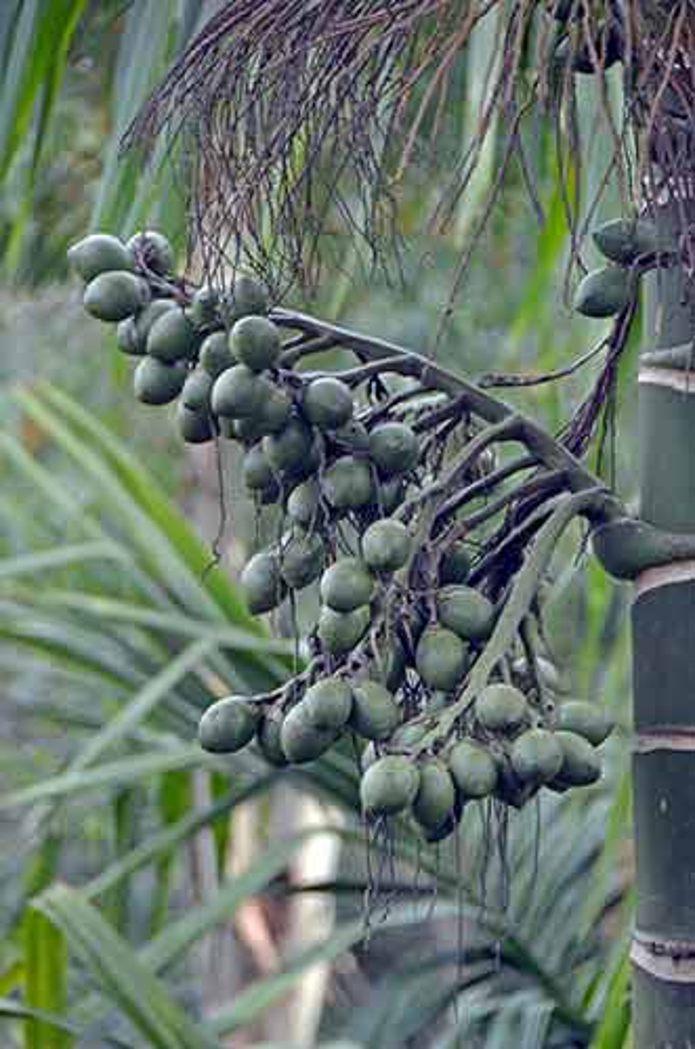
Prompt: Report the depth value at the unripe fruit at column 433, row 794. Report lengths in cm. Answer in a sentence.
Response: The depth of the unripe fruit at column 433, row 794 is 199.8 centimeters.

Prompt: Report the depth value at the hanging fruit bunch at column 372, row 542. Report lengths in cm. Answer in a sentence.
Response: The depth of the hanging fruit bunch at column 372, row 542 is 207.0 centimeters.

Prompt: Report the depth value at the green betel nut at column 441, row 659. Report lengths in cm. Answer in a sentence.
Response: The depth of the green betel nut at column 441, row 659 is 208.1 centimeters.

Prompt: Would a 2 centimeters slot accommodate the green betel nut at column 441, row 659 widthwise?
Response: No.

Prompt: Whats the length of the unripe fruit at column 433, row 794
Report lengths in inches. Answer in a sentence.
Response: End to end, the unripe fruit at column 433, row 794 spans about 1.9 inches.

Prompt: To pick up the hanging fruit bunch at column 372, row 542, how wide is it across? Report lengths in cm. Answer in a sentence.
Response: In reality, the hanging fruit bunch at column 372, row 542 is 32.3 centimeters wide.

